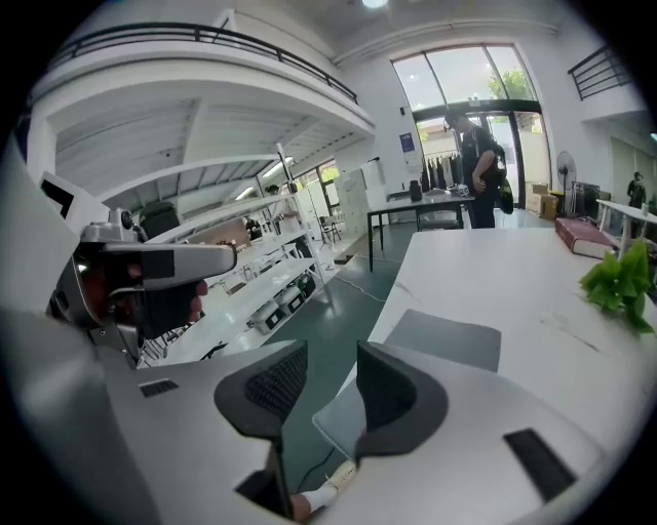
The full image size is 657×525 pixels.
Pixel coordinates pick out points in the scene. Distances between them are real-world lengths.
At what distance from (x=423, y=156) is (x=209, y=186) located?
4523 millimetres

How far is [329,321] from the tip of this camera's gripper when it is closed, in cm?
154.9

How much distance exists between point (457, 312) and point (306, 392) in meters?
1.20

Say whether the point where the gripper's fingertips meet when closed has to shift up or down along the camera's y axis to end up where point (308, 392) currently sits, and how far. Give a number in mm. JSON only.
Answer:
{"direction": "down", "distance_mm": 891}

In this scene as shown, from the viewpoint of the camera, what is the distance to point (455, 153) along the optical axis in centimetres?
273.4

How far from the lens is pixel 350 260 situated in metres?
2.72

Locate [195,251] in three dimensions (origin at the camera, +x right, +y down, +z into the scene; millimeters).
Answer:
(-109, -10, 100)

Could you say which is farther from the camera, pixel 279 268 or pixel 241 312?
pixel 279 268

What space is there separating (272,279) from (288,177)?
1.17 m

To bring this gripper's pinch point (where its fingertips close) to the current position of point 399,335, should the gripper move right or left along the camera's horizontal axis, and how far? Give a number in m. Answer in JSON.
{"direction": "right", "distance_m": 0.115}

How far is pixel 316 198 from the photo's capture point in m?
5.54

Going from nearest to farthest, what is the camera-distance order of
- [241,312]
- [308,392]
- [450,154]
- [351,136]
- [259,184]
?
1. [308,392]
2. [241,312]
3. [259,184]
4. [450,154]
5. [351,136]

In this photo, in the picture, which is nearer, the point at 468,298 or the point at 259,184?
the point at 468,298

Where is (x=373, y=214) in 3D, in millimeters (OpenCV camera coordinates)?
(451, -552, 1660)

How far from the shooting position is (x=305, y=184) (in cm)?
546.2

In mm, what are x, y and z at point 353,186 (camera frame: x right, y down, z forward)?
(608, -2278, 4223)

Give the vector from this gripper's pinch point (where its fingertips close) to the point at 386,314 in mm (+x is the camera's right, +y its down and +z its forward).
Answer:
(111, 44, 178)

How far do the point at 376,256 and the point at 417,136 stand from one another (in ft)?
11.26

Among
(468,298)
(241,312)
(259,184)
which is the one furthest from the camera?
(259,184)

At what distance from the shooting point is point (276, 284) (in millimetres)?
1600

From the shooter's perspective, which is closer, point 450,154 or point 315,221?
point 450,154

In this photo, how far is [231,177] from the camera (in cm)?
150.0

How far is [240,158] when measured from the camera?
43.72 inches

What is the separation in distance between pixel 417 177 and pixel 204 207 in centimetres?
682.4

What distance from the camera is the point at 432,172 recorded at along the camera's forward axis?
10.250ft

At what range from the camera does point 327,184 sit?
16.692 ft

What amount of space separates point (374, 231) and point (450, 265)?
13.464 ft
